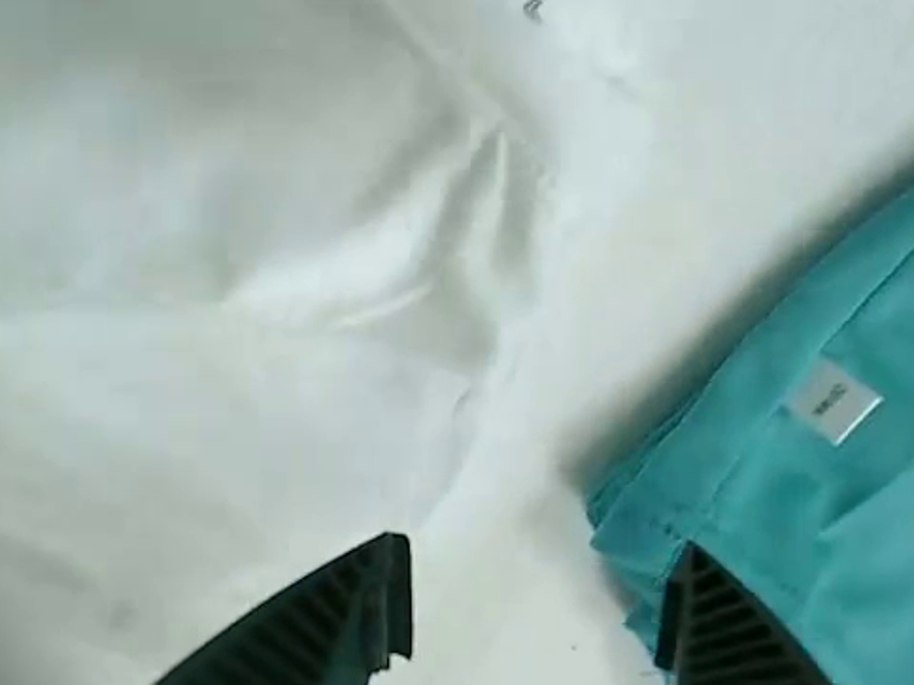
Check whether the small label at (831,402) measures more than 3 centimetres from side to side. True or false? false
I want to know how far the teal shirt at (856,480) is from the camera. about 19.2 centimetres
